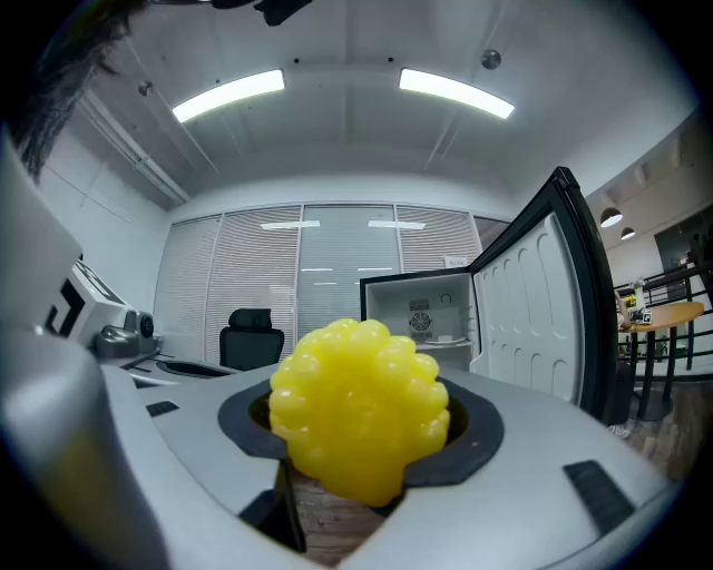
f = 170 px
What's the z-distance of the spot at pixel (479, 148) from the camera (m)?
1.76 m from the camera.

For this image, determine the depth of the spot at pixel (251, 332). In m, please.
Looks like 1.10 m.

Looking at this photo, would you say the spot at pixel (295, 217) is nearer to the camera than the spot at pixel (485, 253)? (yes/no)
no

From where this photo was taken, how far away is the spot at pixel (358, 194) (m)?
About 1.93 m from the camera.

